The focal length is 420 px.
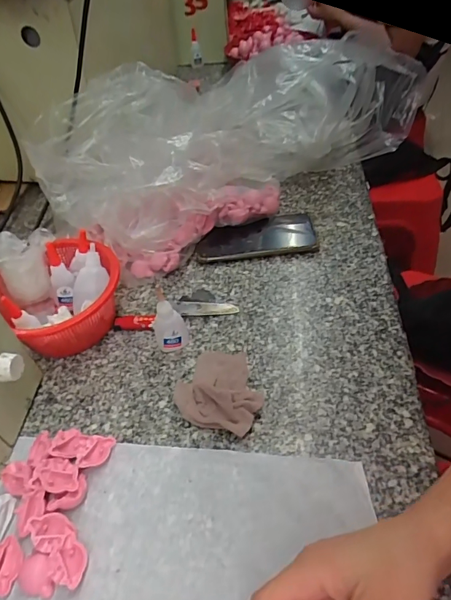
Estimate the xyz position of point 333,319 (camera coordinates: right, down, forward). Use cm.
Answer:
(12.5, 2.3, 48.8)

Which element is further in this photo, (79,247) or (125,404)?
(79,247)

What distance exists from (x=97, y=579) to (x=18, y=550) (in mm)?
71

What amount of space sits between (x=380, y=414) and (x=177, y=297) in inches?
10.63

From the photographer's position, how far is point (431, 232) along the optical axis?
1.18 m

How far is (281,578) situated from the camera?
25.1cm

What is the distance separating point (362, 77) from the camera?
2.343 ft

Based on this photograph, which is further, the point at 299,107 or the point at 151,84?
the point at 299,107

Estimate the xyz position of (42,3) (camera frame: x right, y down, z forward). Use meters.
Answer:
(-0.229, -0.370, 0.529)

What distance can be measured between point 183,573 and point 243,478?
8.6 cm

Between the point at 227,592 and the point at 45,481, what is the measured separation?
17.4cm

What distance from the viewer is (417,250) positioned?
1.18 metres

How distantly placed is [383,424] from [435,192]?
3.063 feet

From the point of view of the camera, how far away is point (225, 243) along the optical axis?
61.6 centimetres

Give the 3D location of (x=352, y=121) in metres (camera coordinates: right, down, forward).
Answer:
(0.227, -0.318, 0.756)

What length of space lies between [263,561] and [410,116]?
73.6cm

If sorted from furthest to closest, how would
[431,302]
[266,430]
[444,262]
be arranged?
[444,262], [431,302], [266,430]

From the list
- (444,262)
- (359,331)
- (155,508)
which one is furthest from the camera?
(444,262)

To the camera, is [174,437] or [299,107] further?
[299,107]

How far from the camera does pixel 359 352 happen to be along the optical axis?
45.4 centimetres

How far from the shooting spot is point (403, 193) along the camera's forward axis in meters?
1.09

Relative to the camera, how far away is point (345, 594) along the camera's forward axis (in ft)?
0.79

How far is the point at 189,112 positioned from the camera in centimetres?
64.5
